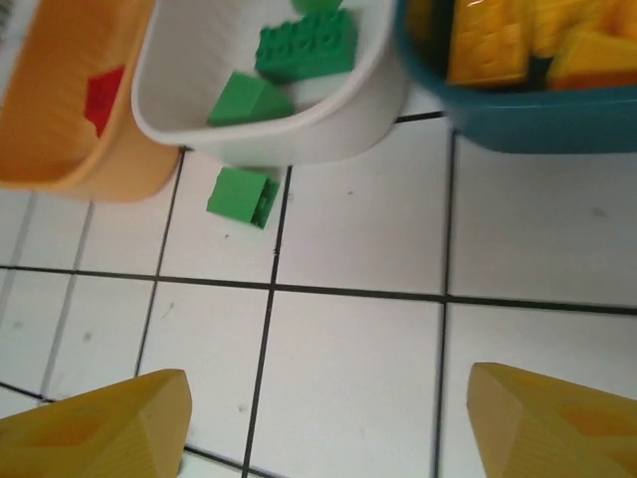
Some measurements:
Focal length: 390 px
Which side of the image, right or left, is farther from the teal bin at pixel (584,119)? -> Left.
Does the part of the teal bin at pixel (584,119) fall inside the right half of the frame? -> Yes.
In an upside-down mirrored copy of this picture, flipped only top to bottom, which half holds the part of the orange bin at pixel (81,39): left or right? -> Left.
